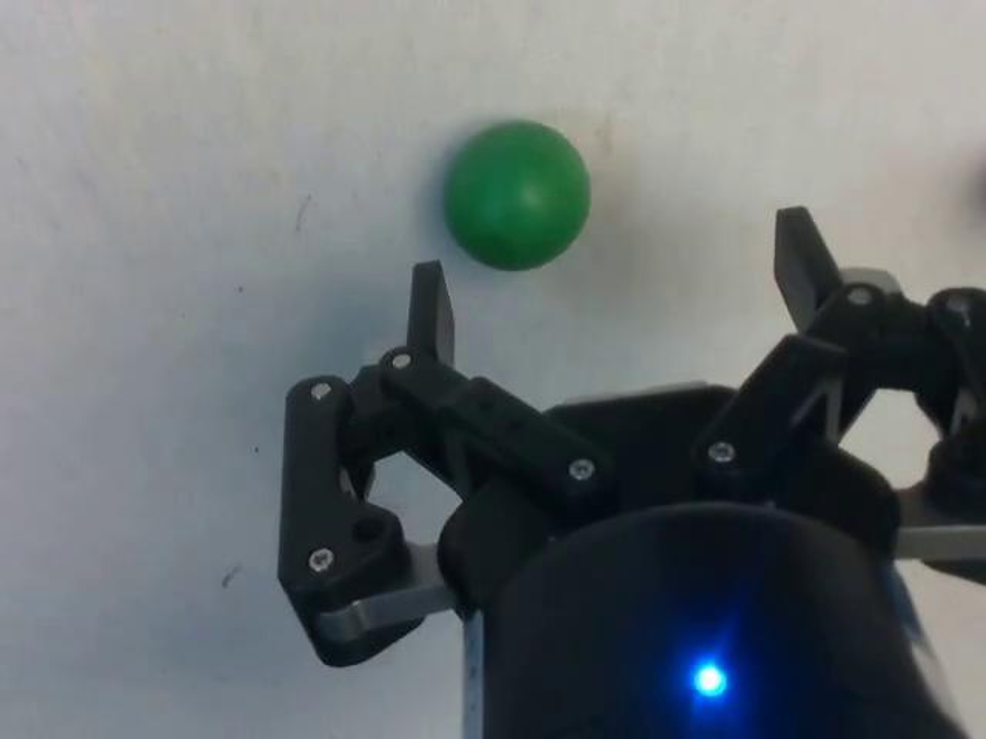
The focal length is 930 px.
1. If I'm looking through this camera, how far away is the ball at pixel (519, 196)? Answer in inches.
about 10.2 inches
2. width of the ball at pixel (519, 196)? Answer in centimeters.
about 4.3 centimeters
